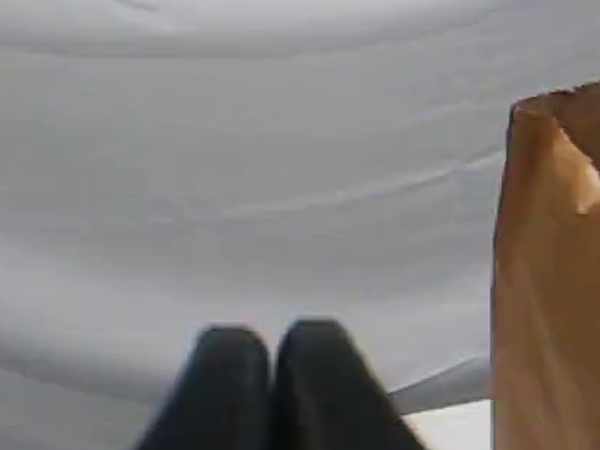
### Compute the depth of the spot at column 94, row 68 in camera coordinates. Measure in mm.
1142 mm

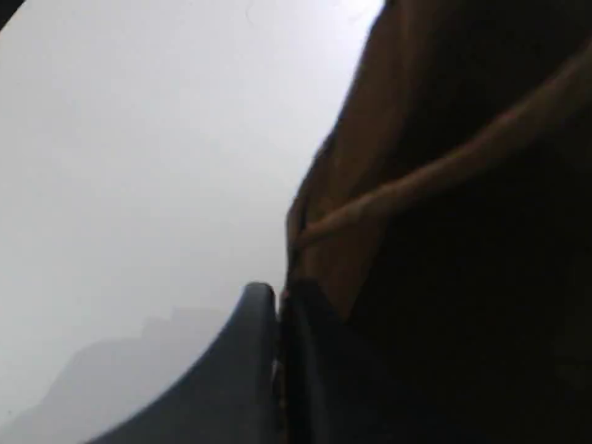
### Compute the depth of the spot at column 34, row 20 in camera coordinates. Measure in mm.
418 mm

